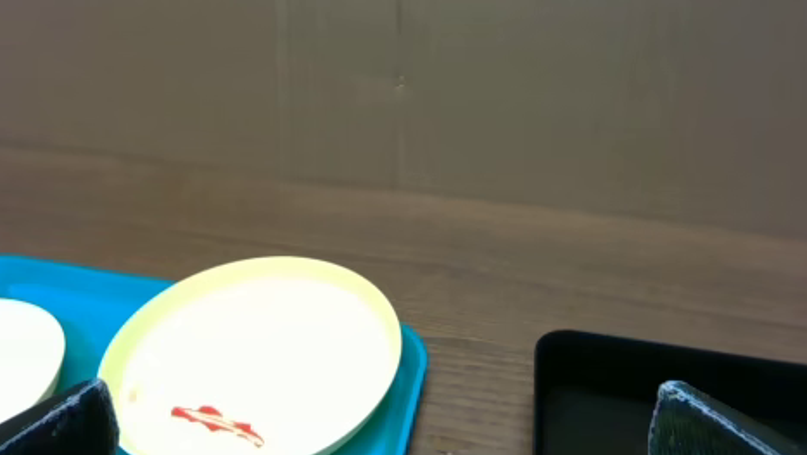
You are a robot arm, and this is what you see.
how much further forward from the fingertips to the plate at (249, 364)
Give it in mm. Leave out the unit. 218
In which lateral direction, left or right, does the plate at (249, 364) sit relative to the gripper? left
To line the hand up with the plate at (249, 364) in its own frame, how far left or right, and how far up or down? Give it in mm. 87 to the left, 175 down
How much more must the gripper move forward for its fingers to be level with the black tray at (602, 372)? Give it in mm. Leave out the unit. 202
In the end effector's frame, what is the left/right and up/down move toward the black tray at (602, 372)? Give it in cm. 13.7 to the right, 16.7 down
